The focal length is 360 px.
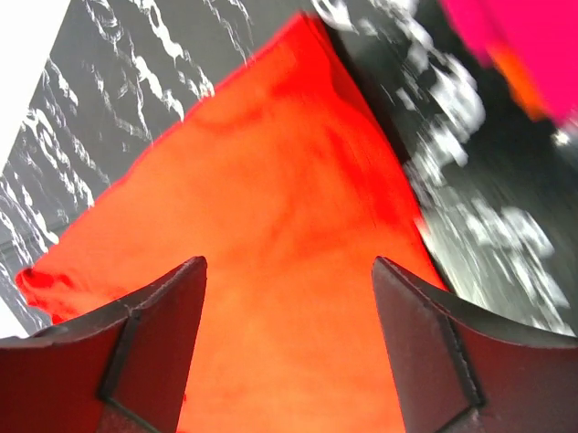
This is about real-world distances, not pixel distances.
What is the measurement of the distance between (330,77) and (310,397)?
261mm

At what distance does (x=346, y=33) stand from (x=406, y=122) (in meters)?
0.054

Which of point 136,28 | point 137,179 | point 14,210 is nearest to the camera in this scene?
point 136,28

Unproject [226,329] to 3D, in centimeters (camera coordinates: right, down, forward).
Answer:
(-5.8, 10.5, 33.2)

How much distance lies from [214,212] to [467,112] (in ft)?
0.614

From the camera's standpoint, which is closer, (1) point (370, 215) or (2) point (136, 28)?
(1) point (370, 215)

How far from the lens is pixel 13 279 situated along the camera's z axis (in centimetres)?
60.4

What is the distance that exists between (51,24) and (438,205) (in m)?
0.326

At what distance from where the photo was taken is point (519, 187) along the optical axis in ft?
0.543

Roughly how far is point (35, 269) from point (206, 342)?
328 mm

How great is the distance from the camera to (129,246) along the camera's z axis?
1.186 ft

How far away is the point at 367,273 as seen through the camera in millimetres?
228

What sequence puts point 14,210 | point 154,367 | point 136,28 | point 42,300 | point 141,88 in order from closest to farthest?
point 154,367 → point 136,28 → point 141,88 → point 14,210 → point 42,300

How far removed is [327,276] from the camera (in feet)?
0.808

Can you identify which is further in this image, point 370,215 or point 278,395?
point 278,395

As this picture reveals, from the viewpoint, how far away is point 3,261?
59.4 cm

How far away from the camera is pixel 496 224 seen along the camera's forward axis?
177mm

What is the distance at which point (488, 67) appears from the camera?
0.153 meters

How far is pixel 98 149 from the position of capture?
32.7 cm

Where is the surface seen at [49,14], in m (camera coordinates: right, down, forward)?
(-0.190, -0.161, 0.284)

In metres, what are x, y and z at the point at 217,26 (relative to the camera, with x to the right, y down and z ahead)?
(-0.043, -0.114, 0.214)

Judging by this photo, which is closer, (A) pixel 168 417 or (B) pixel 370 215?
(A) pixel 168 417
